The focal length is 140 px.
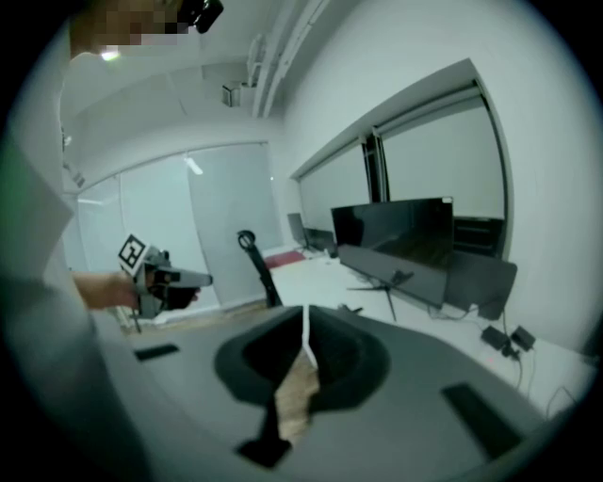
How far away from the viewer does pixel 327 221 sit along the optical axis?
5.418 feet

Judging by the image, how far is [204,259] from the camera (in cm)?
177.8

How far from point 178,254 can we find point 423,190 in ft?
8.896

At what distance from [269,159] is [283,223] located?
1010 mm

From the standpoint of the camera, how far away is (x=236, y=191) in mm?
1867

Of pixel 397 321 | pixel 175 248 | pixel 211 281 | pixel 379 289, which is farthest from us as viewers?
pixel 175 248

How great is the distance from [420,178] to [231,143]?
7.509 feet

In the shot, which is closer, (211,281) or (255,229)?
(211,281)

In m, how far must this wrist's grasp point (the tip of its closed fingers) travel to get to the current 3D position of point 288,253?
1.596

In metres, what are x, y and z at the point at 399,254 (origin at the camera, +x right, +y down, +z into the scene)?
(0.352, 0.063, 0.468)

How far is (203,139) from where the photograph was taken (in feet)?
5.098

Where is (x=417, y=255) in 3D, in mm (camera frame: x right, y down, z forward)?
(376, 60, 399)

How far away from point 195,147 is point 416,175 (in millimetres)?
2543

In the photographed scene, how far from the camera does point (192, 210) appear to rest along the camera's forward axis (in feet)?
5.435

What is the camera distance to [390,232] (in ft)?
1.586

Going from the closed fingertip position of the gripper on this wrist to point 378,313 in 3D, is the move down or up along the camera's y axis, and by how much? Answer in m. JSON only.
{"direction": "down", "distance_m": 0.278}

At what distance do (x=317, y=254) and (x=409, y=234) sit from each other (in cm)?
108.9

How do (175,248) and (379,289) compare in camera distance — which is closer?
(379,289)

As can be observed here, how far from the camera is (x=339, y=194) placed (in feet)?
4.423

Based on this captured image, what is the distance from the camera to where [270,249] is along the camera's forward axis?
2.021 m

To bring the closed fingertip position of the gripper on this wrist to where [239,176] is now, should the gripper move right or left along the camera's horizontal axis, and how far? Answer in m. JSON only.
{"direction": "left", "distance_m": 0.928}

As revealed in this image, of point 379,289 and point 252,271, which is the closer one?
point 379,289

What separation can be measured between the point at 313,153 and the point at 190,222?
5.961ft

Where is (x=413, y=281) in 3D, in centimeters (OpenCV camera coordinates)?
(39.5, 15.8, 43.4)

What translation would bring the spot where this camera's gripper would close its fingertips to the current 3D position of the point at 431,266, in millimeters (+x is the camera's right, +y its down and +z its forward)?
(408, 40, 253)

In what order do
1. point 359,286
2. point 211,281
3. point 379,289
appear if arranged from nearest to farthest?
point 211,281 → point 379,289 → point 359,286

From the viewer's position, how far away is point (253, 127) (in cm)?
181.0
